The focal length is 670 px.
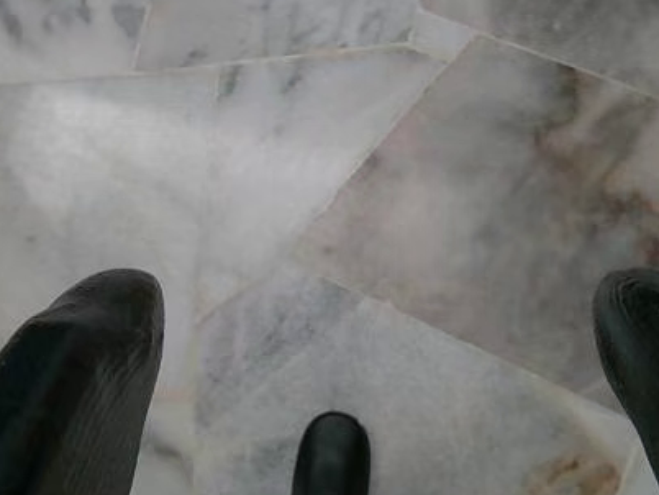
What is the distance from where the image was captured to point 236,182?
742 millimetres

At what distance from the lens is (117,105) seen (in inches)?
30.48

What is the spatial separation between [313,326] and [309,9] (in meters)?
0.369

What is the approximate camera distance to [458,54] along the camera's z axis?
0.757m

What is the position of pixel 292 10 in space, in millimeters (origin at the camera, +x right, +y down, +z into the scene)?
(-44, -276, 781)

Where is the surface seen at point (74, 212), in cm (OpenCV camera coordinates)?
(-29.4, -4.0, 75.2)

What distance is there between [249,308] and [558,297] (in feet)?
1.046

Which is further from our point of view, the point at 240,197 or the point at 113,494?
the point at 240,197

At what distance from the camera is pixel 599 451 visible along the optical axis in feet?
2.197

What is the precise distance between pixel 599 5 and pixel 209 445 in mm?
638

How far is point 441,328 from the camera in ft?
2.289

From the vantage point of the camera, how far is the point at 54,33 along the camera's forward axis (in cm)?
80.4

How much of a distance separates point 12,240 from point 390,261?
434mm

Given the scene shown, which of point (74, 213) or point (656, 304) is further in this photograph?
point (74, 213)

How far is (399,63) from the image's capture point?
758 millimetres

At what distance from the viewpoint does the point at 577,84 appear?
29.34 inches

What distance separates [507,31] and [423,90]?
11.6 centimetres

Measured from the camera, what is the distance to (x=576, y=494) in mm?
664

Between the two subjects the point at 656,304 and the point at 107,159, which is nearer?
the point at 656,304

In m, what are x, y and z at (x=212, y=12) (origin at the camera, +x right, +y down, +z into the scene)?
(-0.141, -0.280, 0.790)

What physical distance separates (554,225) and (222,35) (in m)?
0.432
